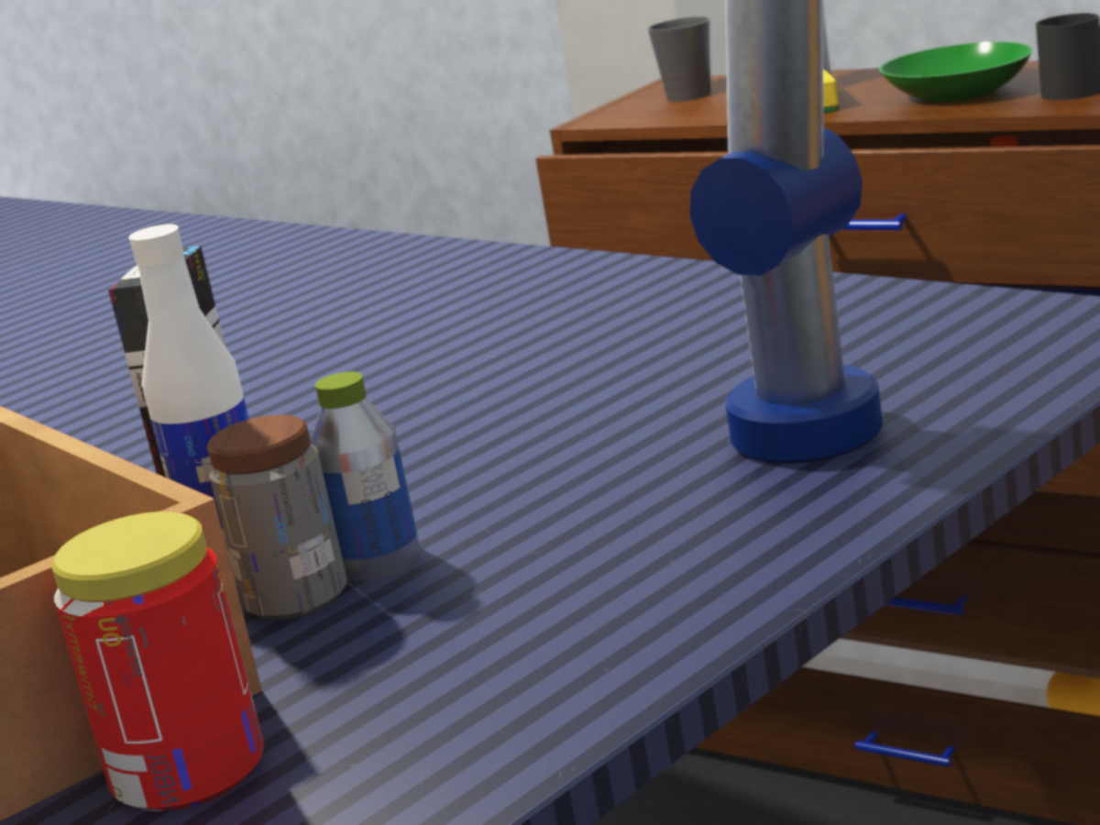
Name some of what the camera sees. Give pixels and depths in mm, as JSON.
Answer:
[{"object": "jar", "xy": [157, 660], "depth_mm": 888}]

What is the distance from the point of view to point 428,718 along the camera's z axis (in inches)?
38.08

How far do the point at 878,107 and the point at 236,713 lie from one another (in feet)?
4.56

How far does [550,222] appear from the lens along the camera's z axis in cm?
226.2

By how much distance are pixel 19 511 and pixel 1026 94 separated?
50.35 inches

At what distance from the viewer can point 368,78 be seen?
5.09m

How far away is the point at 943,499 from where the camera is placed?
111.5cm

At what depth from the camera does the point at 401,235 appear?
1.98m

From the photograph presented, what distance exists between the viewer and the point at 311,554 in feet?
3.60

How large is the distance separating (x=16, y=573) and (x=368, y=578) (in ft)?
0.87

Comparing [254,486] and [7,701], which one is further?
[254,486]

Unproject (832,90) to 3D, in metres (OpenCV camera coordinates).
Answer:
(0.329, -0.375, 2.109)

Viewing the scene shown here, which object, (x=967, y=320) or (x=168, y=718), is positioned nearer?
(x=168, y=718)

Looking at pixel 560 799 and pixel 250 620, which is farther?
pixel 250 620

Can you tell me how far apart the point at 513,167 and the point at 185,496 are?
3989 millimetres

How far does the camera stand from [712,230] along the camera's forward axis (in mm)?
1179

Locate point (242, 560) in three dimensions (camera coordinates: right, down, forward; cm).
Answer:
(-18.7, 9.0, 110.0)

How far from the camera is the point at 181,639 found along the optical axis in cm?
89.1
